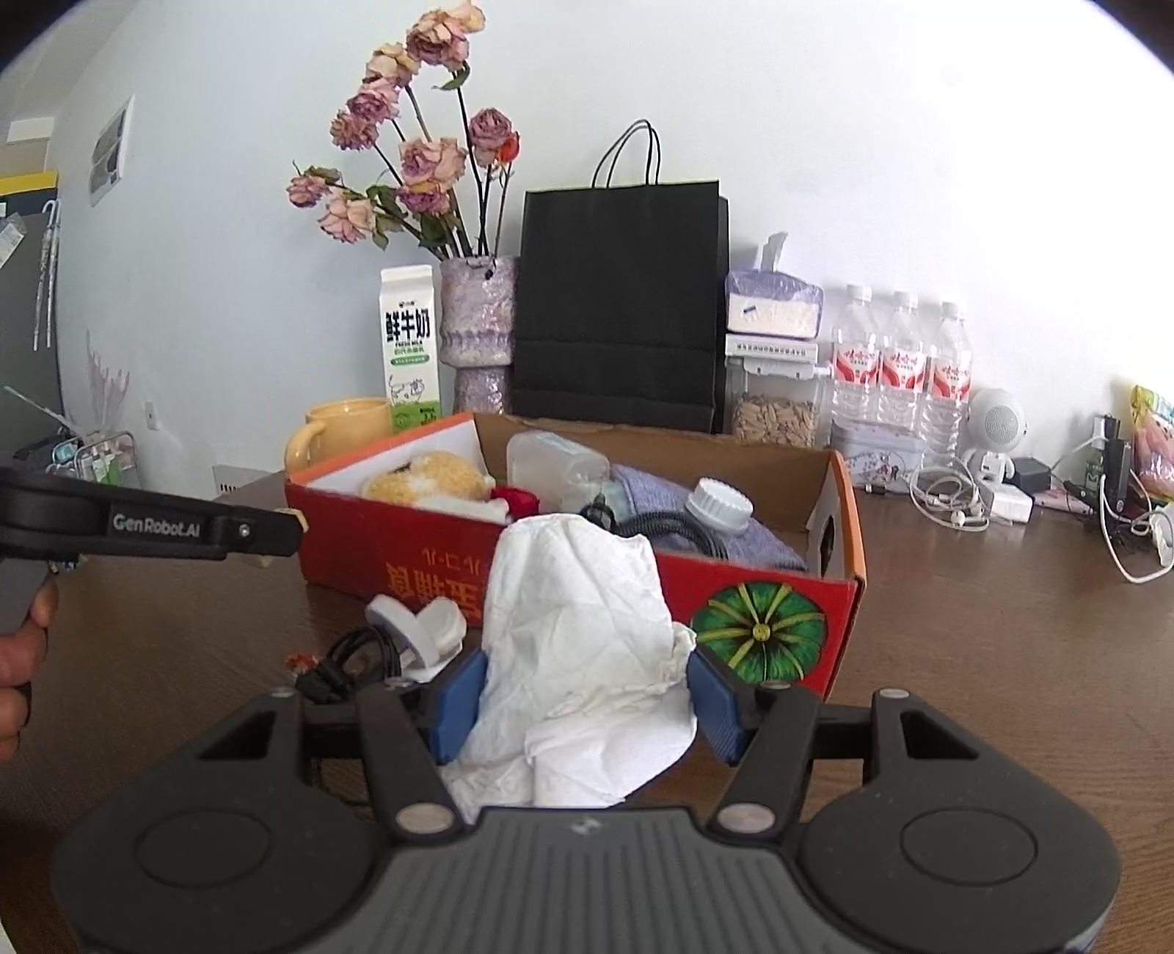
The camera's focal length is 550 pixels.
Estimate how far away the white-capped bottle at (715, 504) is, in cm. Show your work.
True size ~ 3.9 cm
Endpoints: (695, 488), (746, 528)
Size in the image = sqrt((746 - 695)**2 + (528 - 488)**2) = 65 px
Distance from the camera = focal length * true size / size in the image = 550 * 3.9 / 65 = 33.0 cm
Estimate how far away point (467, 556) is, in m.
0.262
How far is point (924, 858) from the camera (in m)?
0.042
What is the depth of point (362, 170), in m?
0.747
